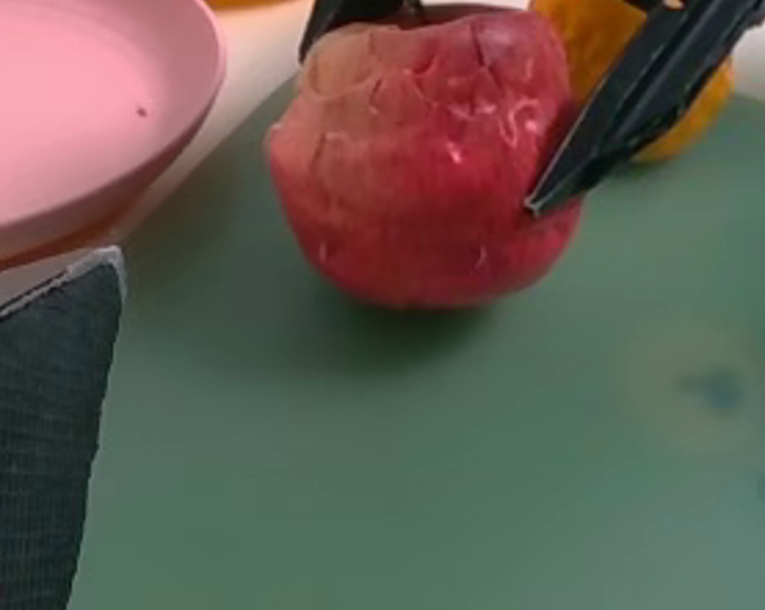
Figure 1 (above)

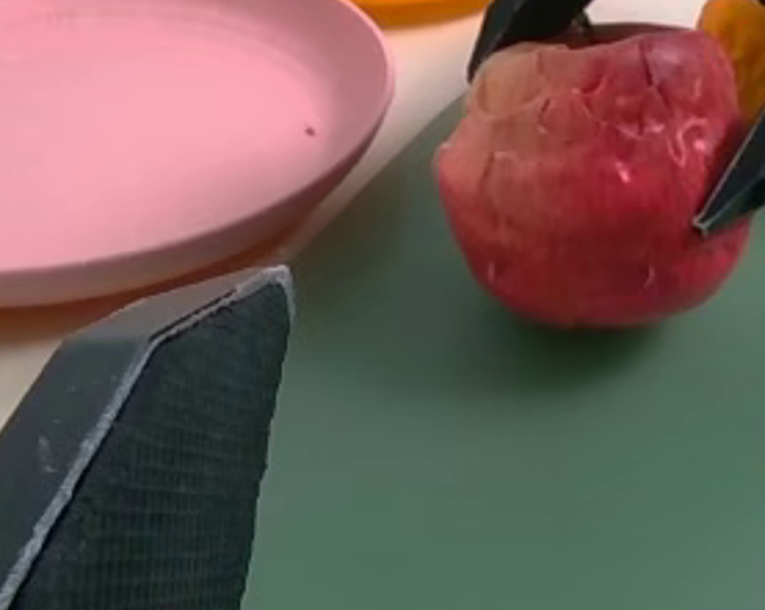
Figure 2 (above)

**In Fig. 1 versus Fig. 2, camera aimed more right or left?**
right

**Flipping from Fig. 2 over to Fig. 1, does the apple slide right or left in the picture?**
left

